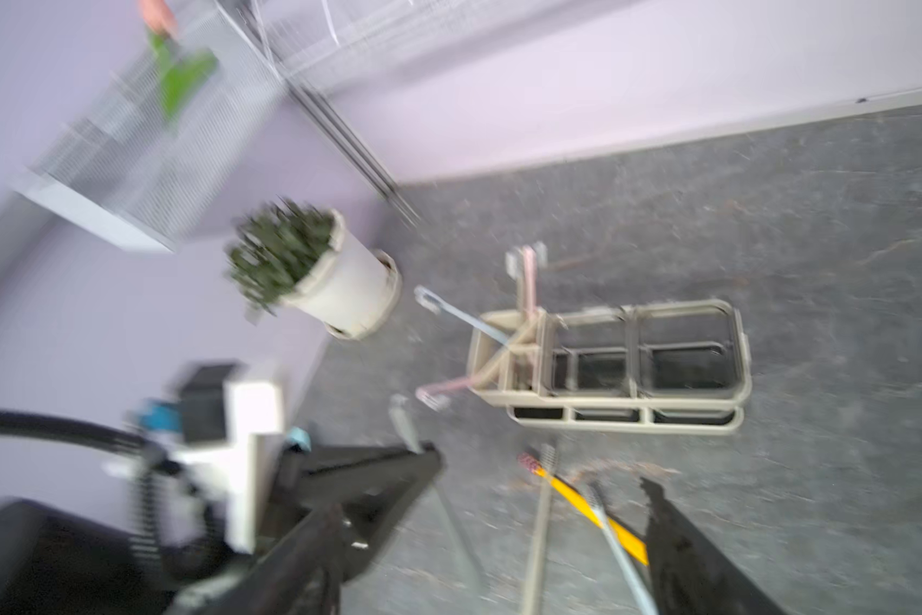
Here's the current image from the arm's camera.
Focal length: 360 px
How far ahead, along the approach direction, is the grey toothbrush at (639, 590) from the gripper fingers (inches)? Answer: 4.7
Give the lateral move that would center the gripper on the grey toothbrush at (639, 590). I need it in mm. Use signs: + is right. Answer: 124
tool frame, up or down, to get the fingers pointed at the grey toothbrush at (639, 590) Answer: down
